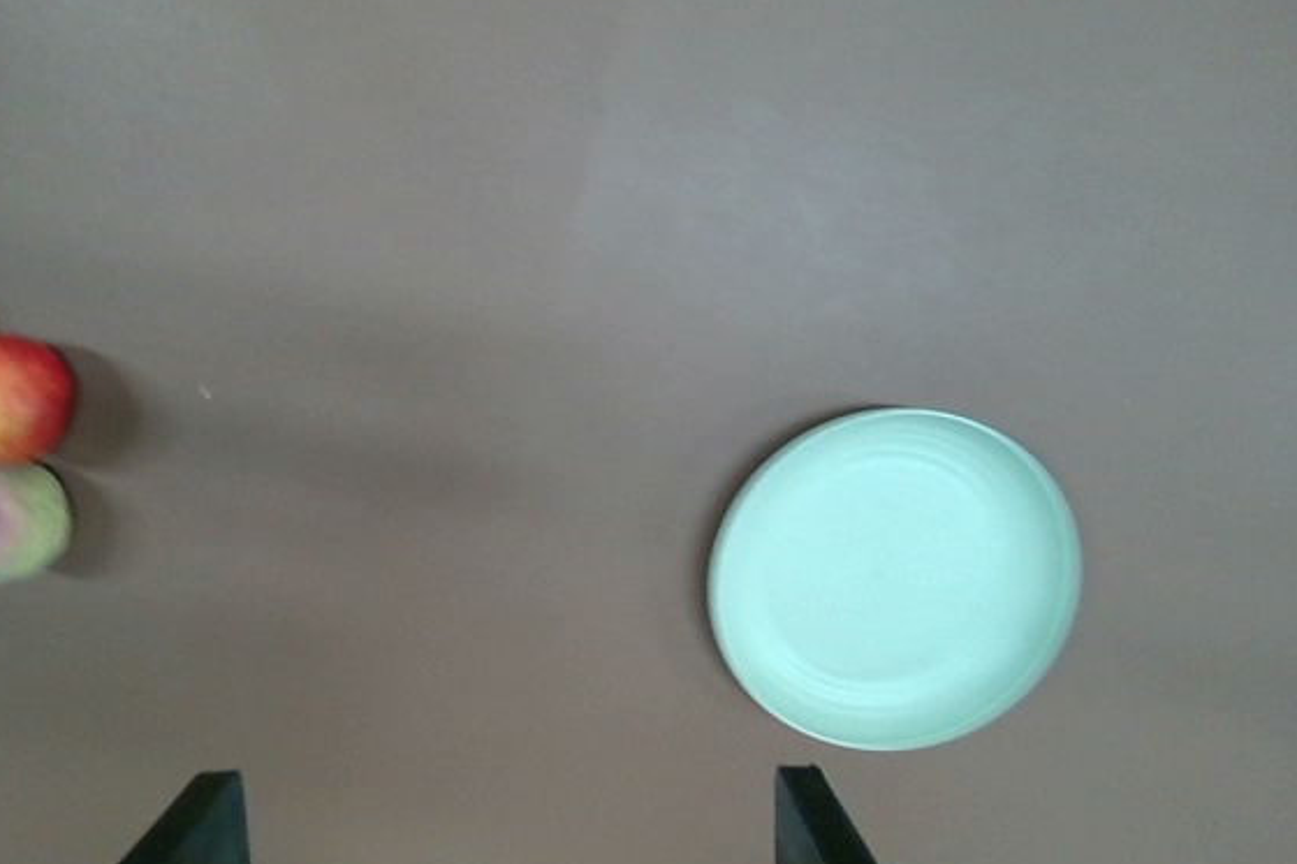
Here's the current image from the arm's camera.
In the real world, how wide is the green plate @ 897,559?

23.1cm.

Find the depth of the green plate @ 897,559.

57.0cm.

